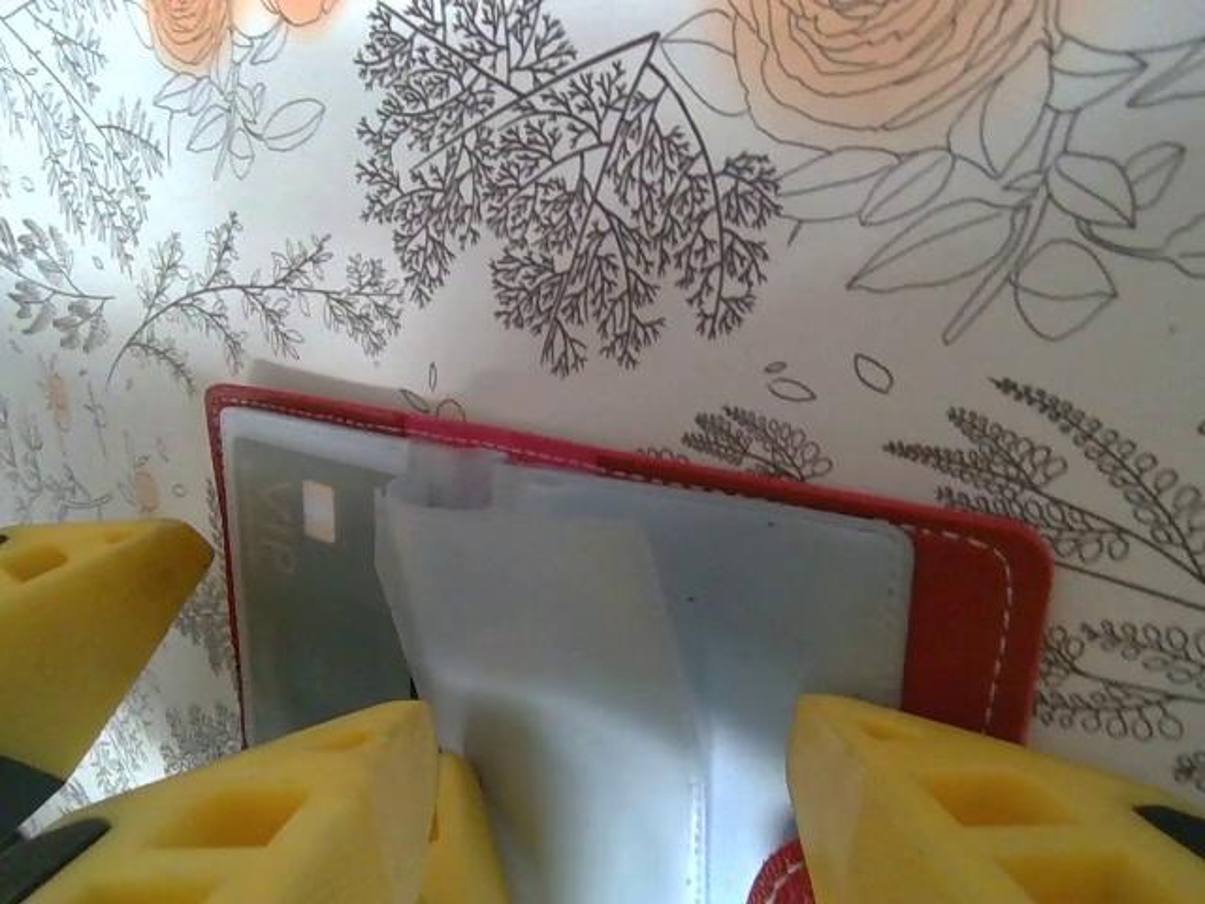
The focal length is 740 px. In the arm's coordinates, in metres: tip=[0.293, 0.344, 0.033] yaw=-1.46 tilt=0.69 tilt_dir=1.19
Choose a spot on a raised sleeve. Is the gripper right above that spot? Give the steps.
Raised sleeve: pixel (565, 678)
Going straight down, the gripper lands at: (671, 692)
Error right in the image: about -0.017 m
Error up in the image: about -0.001 m
Image right, in the arm's axes = (cos(yaw), sin(yaw)) = (cos(-1.46), sin(-1.46)) = (0.111, -0.994)
Image up, in the arm's axes = (-sin(yaw), cos(yaw)) = (0.994, 0.111)
Move = error right * image right + error up * image up = -0.017 * (0.111, -0.994) + (-0.001) * (0.994, 0.111) = (-0.003, 0.017) m
New position = tip + move = (0.293, 0.344) + (-0.003, 0.017) = (0.290, 0.361) m
Distance to move = sqrt((-0.003)^2 + 0.017^2) = 0.017 m
Lined up (within 0.02 m)? 0.017 < 0.02, so yes
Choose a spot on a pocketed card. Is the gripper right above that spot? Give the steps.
Pocketed card: pixel (321, 603)
Going straight down, the gripper lands at: (671, 692)
Error right in the image: about -0.075 m
Error up in the image: about 0.001 m
Image right, in the arm's axes = (cos(yaw), sin(yaw)) = (cos(-1.46), sin(-1.46)) = (0.111, -0.994)
Image up, in the arm's axes = (-sin(yaw), cos(yaw)) = (0.994, 0.111)
Move = error right * image right + error up * image up = -0.075 * (0.111, -0.994) + 0.001 * (0.994, 0.111) = (-0.007, 0.075) m
New position = tip + move = (0.293, 0.344) + (-0.007, 0.075) = (0.286, 0.419) m
Distance to move = sqrt((-0.007)^2 + 0.075^2) = 0.075 m
Lined up (within 0.02 m)? 0.075 >= 0.02, so no
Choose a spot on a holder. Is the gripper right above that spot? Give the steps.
Holder: pixel (961, 603)
Going straight down, the gripper lands at: (671, 692)
Error right in the image: about 0.036 m
Error up in the image: about 0.019 m
Image right, in the arm's axes = (cos(yaw), sin(yaw)) = (cos(-1.46), sin(-1.46)) = (0.111, -0.994)
Image up, in the arm's axes = (-sin(yaw), cos(yaw)) = (0.994, 0.111)
Move = error right * image right + error up * image up = 0.036 * (0.111, -0.994) + 0.019 * (0.994, 0.111) = (0.023, -0.034) m
New position = tip + move = (0.293, 0.344) + (0.023, -0.034) = (0.316, 0.310) m
Distance to move = sqrt(0.023^2 + (-0.034)^2) = 0.041 m
Lined up (within 0.02 m)? 0.041 >= 0.02, so no
